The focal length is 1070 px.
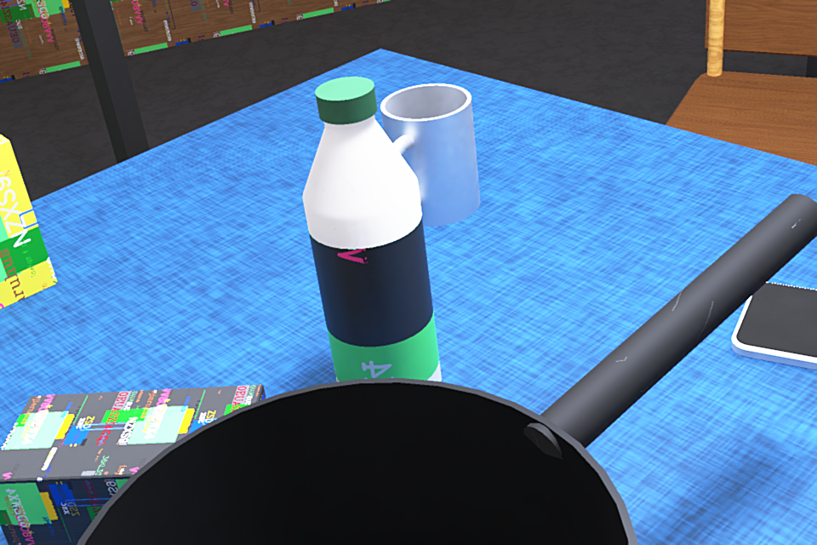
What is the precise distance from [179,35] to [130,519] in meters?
3.77

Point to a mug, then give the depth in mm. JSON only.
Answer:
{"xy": [437, 148], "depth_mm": 755}

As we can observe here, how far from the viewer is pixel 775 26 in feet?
6.46

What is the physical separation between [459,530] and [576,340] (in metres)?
0.20

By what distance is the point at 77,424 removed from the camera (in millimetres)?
516

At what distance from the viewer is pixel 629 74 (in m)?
3.28

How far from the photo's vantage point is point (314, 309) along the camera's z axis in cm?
71.2

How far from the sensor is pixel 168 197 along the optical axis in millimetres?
878

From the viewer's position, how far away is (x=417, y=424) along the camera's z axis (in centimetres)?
45.6

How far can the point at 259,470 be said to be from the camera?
0.46m

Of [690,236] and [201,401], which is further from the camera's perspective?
[690,236]

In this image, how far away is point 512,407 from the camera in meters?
0.42

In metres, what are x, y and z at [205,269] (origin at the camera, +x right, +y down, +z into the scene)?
(-0.147, -0.002, 0.773)

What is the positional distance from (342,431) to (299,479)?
30 millimetres

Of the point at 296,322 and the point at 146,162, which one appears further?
the point at 146,162

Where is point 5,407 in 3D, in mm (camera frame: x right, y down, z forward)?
(-248, 83, 658)

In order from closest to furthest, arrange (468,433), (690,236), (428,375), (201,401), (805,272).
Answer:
1. (468,433)
2. (201,401)
3. (428,375)
4. (805,272)
5. (690,236)

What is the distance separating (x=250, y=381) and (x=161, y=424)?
0.14 m
